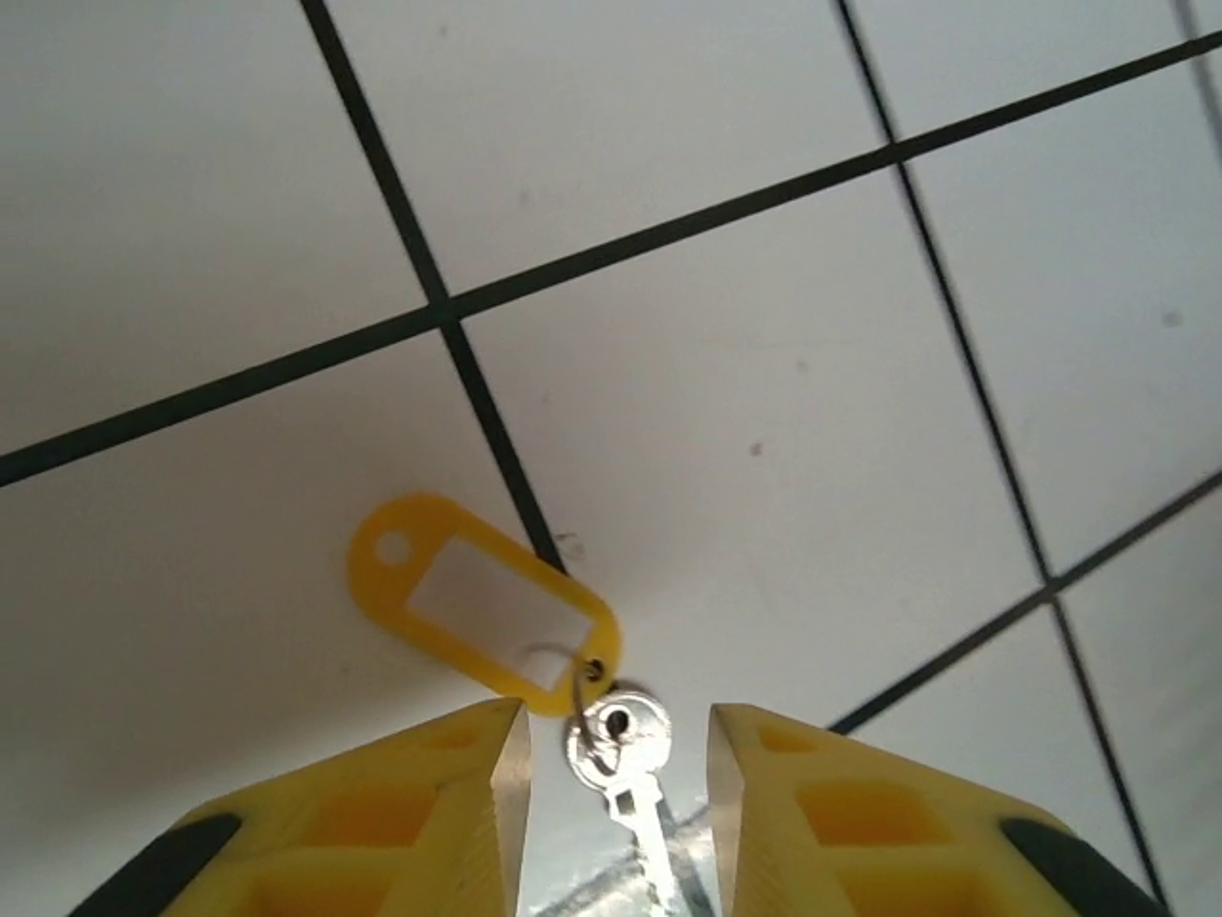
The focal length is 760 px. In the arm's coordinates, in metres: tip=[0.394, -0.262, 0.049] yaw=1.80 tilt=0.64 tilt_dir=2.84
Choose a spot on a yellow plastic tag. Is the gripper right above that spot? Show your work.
Yellow plastic tag: at (478, 600)
Where the gripper would land: (543, 682)
Offset right in the picture ≈ -0.011 m
Offset up in the picture ≈ 0.014 m
Picture right, in the arm's axes = (cos(yaw), sin(yaw)) = (cos(1.80), sin(1.80)) = (-0.227, 0.974)
Picture up, in the arm's axes = (-sin(yaw), cos(yaw)) = (-0.974, -0.227)
Move = offset right × picture right + offset up × picture up = -0.011 × (-0.227, 0.974) + 0.014 × (-0.974, -0.227) = (-0.011, -0.014) m
Target = tip + move = (0.394, -0.262) + (-0.011, -0.014) = (0.383, -0.276) m
Length of the move = √((-0.011)² + (-0.014)²) = 0.018 m
Lined up (within 0.02 m)? 0.018 < 0.02, so yes
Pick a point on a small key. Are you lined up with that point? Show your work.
Small key: at (629, 751)
Where the gripper would land: (543, 682)
Offset right in the picture ≈ 0.015 m
Offset up in the picture ≈ -0.013 m
Picture right, in the arm's axes = (cos(yaw), sin(yaw)) = (cos(1.80), sin(1.80)) = (-0.227, 0.974)
Picture up, in the arm's axes = (-sin(yaw), cos(yaw)) = (-0.974, -0.227)
Move = offset right × picture right + offset up × picture up = 0.015 × (-0.227, 0.974) + (-0.013) × (-0.974, -0.227) = (0.009, 0.018) m
Target = tip + move = (0.394, -0.262) + (0.009, 0.018) = (0.403, -0.244) m
Length of the move = √(0.009² + 0.018²) = 0.02012 m
Lined up (within 0.02 m)? 0.02012 ≥ 0.02, so no
